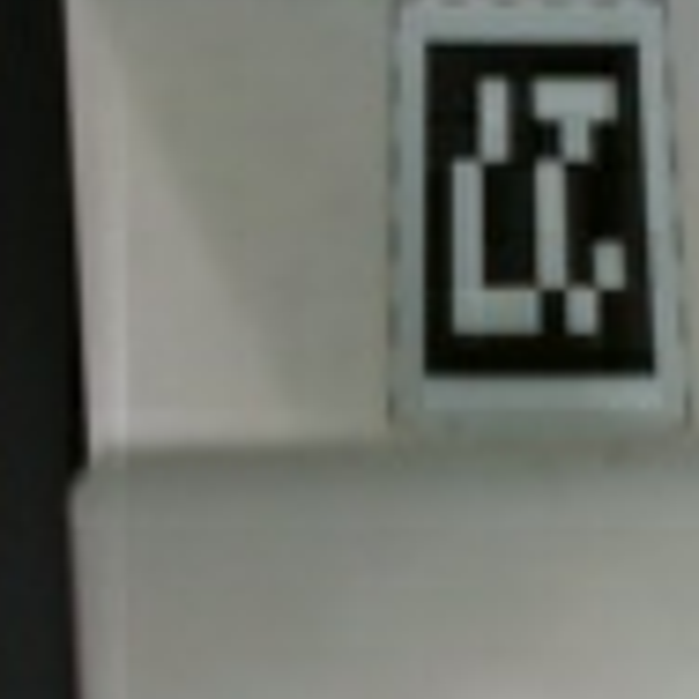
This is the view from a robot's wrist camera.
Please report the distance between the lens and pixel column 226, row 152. ~116 mm
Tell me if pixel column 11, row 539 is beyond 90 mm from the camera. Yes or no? yes
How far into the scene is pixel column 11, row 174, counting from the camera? ~128 mm
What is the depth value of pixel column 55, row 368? ~130 mm
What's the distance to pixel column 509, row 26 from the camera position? ~111 mm
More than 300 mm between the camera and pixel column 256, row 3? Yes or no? no
